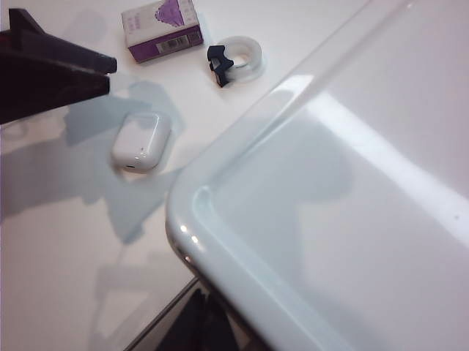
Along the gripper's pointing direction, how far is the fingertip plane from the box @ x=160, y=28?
28.6 centimetres
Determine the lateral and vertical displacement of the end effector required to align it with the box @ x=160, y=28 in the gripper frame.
left by 7.3 centimetres / up by 3.3 centimetres
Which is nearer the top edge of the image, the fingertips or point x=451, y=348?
the fingertips
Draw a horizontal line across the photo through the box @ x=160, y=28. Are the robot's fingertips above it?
no
